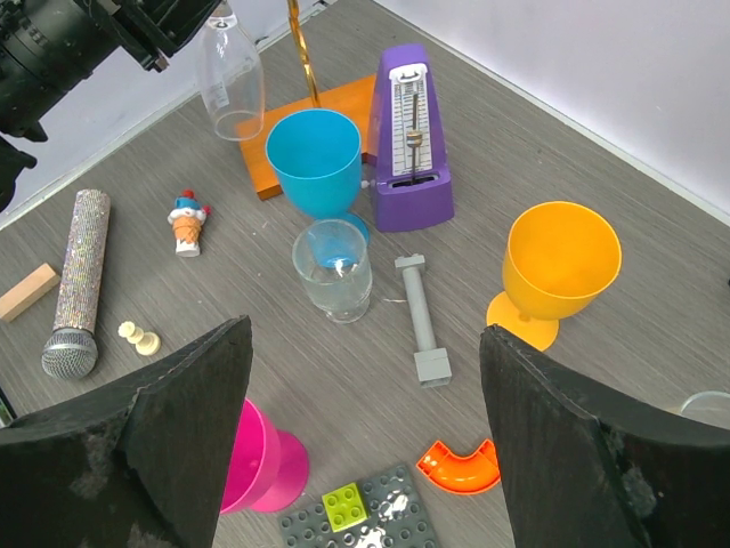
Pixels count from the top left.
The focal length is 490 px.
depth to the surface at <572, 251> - 0.421 m
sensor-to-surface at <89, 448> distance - 0.065 m
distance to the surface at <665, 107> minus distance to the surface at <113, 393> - 0.452 m
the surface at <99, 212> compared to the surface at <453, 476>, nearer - the surface at <453, 476>
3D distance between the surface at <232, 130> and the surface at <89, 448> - 0.431 m
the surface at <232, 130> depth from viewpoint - 0.458 m
